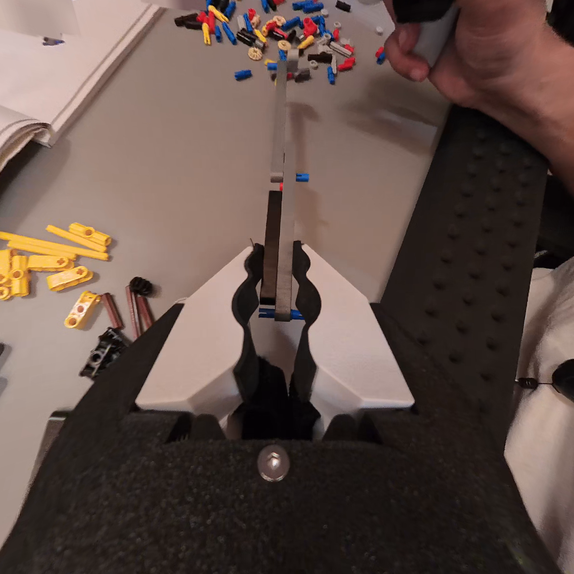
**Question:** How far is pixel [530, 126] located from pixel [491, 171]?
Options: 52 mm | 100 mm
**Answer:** 52 mm

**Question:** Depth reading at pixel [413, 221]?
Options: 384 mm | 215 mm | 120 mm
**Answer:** 215 mm

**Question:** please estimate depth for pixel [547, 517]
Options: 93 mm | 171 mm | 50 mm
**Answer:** 171 mm

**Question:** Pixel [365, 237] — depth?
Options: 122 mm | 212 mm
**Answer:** 212 mm

